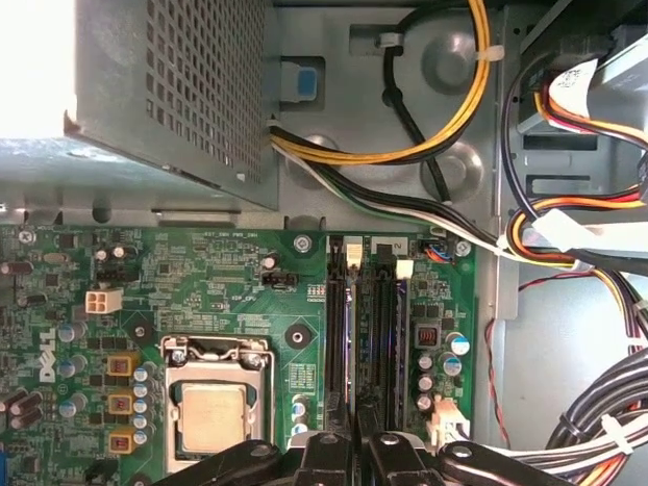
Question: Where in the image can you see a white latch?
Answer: (353, 250)

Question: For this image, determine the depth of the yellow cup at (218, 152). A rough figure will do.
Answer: I can't spot any yellow cup.

